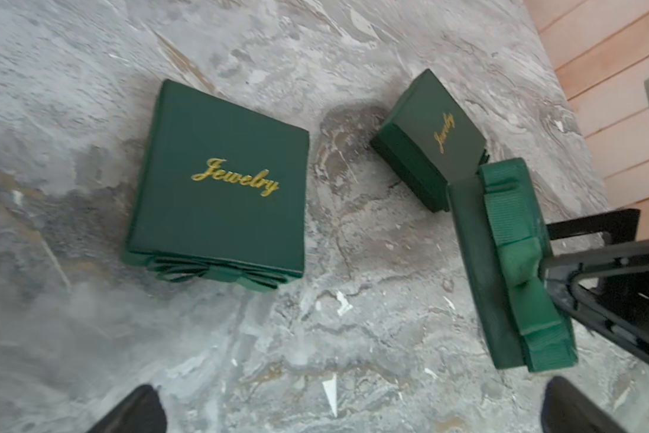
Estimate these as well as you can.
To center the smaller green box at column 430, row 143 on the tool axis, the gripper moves 6.2 centimeters right and 3.3 centimeters down.
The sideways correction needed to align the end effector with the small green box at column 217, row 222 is 6.3 centimeters left.
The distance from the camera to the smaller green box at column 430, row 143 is 30.9 centimeters.
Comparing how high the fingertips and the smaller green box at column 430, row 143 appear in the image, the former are lower.
